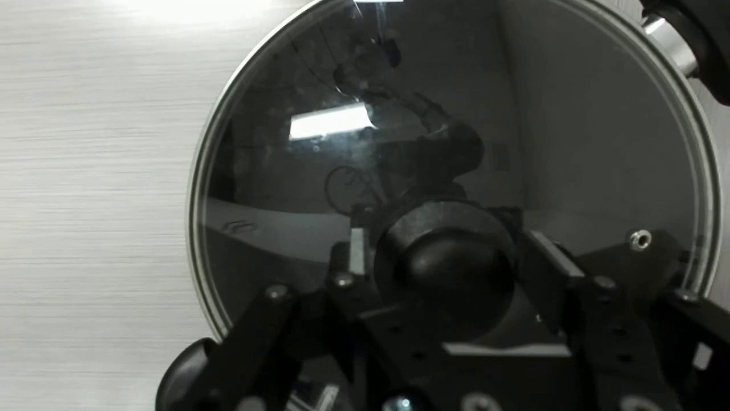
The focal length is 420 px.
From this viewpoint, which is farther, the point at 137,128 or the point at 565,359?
the point at 137,128

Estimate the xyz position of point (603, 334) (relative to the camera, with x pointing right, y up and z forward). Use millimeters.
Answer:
(54, -29, 95)

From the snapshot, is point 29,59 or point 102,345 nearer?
point 29,59

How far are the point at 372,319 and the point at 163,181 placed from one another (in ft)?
0.880

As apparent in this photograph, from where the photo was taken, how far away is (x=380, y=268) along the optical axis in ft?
0.519

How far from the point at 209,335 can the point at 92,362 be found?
4.39 inches

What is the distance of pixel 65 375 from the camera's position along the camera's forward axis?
369 mm

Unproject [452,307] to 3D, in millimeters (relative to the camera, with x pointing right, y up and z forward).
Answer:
(32, -37, 155)

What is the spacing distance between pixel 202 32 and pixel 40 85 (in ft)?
0.422

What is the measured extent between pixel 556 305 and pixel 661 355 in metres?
0.029

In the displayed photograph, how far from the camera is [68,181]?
0.319m

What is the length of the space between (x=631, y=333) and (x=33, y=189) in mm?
393

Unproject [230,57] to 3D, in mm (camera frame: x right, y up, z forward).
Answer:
(-93, 103, 288)

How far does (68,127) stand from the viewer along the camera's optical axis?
30.8cm

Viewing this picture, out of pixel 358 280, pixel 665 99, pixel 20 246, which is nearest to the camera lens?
pixel 358 280

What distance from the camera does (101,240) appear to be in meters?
0.331

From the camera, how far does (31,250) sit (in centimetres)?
33.7

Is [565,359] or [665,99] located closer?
[565,359]

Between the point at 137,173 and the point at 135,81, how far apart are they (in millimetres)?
67

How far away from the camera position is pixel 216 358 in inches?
3.67

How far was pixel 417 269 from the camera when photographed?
0.497ft

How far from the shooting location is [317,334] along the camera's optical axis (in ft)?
0.382

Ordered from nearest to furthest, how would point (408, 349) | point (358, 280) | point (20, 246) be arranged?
point (408, 349), point (358, 280), point (20, 246)
